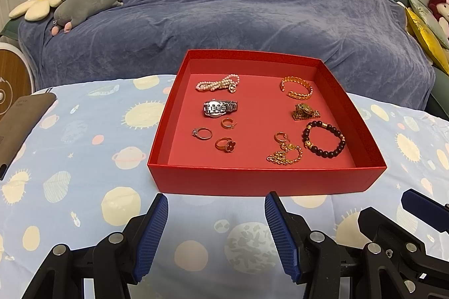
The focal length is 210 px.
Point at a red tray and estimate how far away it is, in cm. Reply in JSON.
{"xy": [265, 106], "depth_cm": 29.7}
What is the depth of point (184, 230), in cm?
17.8
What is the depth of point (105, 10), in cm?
80.6
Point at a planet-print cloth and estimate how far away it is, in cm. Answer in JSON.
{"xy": [217, 292], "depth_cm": 14.0}
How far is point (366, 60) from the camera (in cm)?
63.9
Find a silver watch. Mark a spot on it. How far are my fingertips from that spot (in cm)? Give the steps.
Where the fingertips would meet: at (217, 200), depth ≈ 13.1 cm
Silver watch: at (213, 108), depth ≈ 27.4 cm
Ahead = object depth - fingertip depth = 27.4 - 13.1 = 14.3 cm
Right of the fingertips ≈ -0.5 cm
Down from the fingertips ≈ -8.6 cm
Total distance = sqrt(ahead^2 + right^2 + down^2) = sqrt(14.3^2 + (-0.5)^2 + (-8.6)^2) = 16.7 cm
